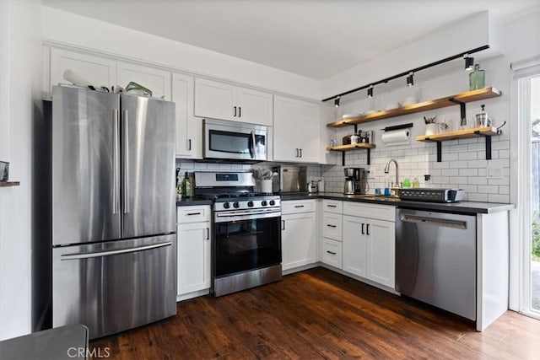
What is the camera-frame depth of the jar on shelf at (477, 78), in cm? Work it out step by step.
Edge pixels: (477, 63), (477, 89)
Physical size across the view: about 24.1 cm
Size in the image = 89 - 63 = 26 px
Focal length: about 280 px
Distance = focal length * physical size / size in the image = 280 * 24.1 / 26 = 259.5 cm
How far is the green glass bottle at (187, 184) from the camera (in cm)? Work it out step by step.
Edge pixels: (186, 171), (186, 198)
Physical size across the view: about 30.2 cm
Size in the image = 198 - 171 = 27 px
Distance = focal length * physical size / size in the image = 280 * 30.2 / 27 = 313.2 cm
